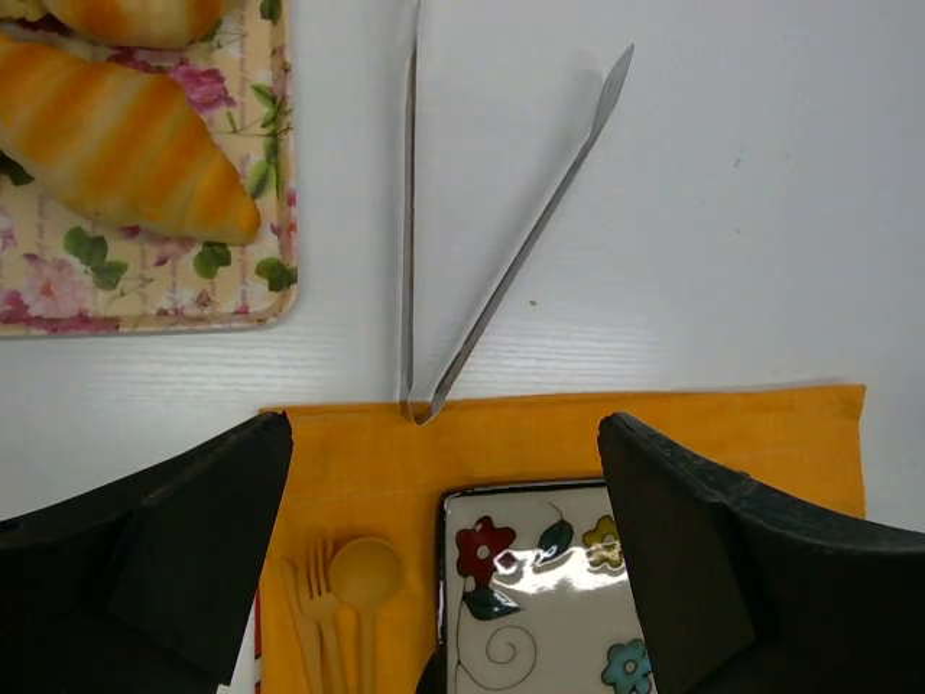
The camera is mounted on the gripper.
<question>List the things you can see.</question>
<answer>tongs, bread, floral tray, orange cloth, decorated plate, knife, fork, spoon, gripper fingers</answer>
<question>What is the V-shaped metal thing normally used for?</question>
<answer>picking up and serving food</answer>
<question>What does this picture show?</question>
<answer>A robot gripper's two dark fingers are over a white table with metal tongs, bread on a floral tray, and an orange cloth holding a flower-decorated plate and orange utensils.</answer>
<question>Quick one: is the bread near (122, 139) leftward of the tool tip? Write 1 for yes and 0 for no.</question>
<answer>1</answer>
